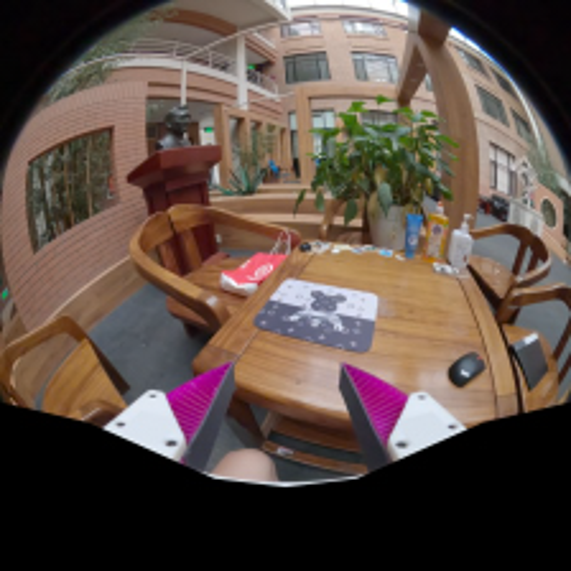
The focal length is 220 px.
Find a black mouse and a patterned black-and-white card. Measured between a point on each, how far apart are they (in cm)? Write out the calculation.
Black mouse: at (460, 370), depth ≈ 28.0 cm
Patterned black-and-white card: at (332, 317), depth ≈ 48.0 cm
Gap across the image ≈ 22.4 cm
Depth gap = 48.0 − 28.0 = 20.0 cm
Straight-line distance = √(gap across the image² + depth gap²) = √(22.4² + 20.0²) = 30.0 cm
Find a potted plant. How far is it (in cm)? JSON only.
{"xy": [391, 166], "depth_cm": 100.9}
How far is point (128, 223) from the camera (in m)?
1.592
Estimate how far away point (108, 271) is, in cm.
144.3
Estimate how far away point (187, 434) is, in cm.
7.1
